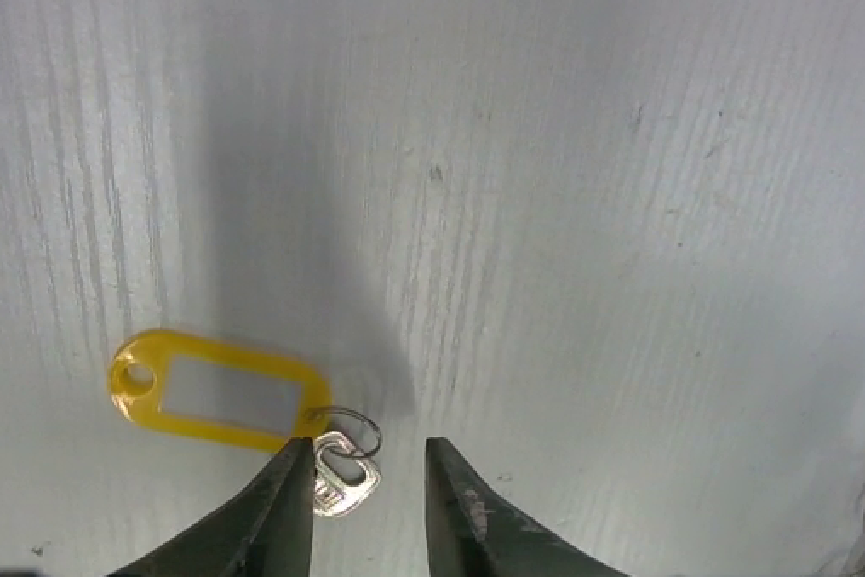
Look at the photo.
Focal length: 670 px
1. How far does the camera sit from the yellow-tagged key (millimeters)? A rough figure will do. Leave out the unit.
142
